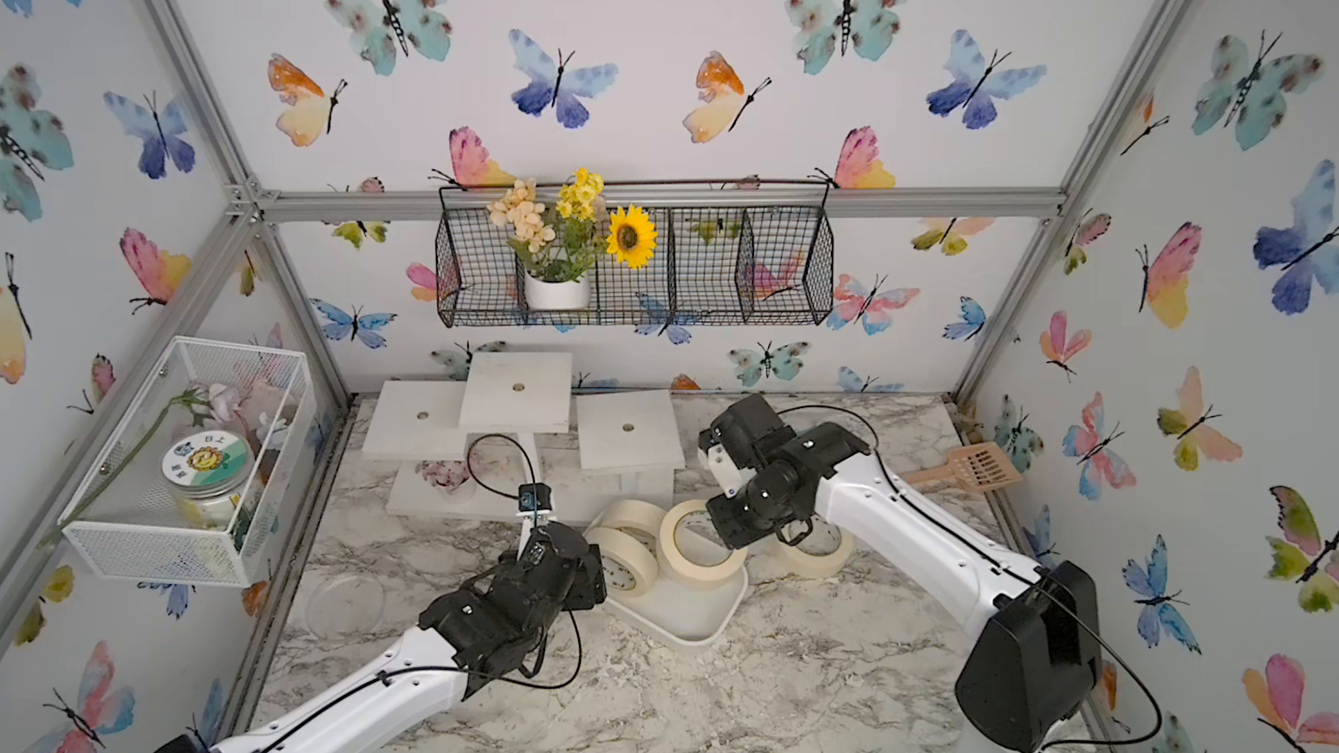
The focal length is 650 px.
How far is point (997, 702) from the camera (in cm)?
48.7
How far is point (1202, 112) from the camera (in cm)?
75.1
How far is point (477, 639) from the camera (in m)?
0.556
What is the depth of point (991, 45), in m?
0.823
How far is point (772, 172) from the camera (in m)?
0.957
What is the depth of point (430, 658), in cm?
53.2
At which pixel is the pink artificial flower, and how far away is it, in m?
(446, 473), 0.988 m
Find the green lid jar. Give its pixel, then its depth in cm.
(205, 471), 65.6 cm
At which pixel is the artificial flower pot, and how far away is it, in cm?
(557, 260), 94.4 cm
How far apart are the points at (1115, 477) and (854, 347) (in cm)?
44.4
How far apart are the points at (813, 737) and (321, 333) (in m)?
1.013
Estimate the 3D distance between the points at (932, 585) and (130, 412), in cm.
78.0
